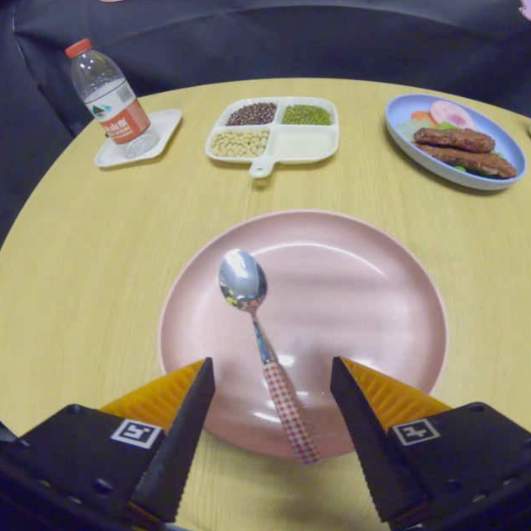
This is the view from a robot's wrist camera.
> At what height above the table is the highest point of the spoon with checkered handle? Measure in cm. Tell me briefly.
The top of the spoon with checkered handle is 3.9 cm above the table.
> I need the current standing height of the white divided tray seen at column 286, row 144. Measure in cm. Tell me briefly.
The white divided tray seen at column 286, row 144 stands 2.0 cm high.
